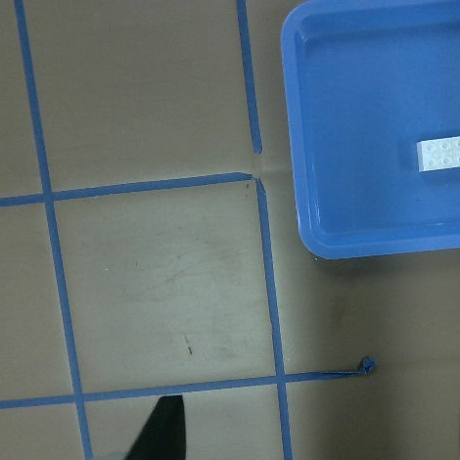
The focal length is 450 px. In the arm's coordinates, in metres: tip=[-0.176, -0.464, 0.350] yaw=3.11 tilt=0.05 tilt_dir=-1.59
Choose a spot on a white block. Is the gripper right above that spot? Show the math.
White block: at (451, 152)
Going straight down, the gripper lands at: (304, 266)
Gap right in the image ≈ 0.159 m
Gap up in the image ≈ 0.124 m
Image right, in the arm's axes = (cos(yaw), sin(yaw)) = (cos(3.11), sin(3.11)) = (-1.000, 0.032)
Image up, in the arm's axes = (-sin(yaw), cos(yaw)) = (-0.032, -1.000)
Move = gap right · image right + gap up · image up = 0.159 · (-1.000, 0.032) + 0.124 · (-0.032, -1.000) = (-0.163, -0.119) m
New position = tip + move = (-0.176, -0.464) + (-0.163, -0.119) = (-0.339, -0.583) m
Length of the move = √((-0.163)² + (-0.119)²) = 0.202 m
Lined up (within 0.02 m)? 0.202 ≥ 0.02, so no
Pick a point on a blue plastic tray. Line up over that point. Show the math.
Blue plastic tray: at (387, 75)
Going straight down, the gripper lands at: (304, 266)
Gap right in the image ≈ 0.093 m
Gap up in the image ≈ 0.209 m
Image right, in the arm's axes = (cos(yaw), sin(yaw)) = (cos(3.11), sin(3.11)) = (-1.000, 0.032)
Image up, in the arm's axes = (-sin(yaw), cos(yaw)) = (-0.032, -1.000)
Move = gap right · image right + gap up · image up = 0.093 · (-1.000, 0.032) + 0.209 · (-0.032, -1.000) = (-0.100, -0.206) m
New position = tip + move = (-0.176, -0.464) + (-0.100, -0.206) = (-0.276, -0.670) m
Length of the move = √((-0.100)² + (-0.206)²) = 0.229 m
Lined up to begin with (within 0.02 m)? 0.229 ≥ 0.02, so no
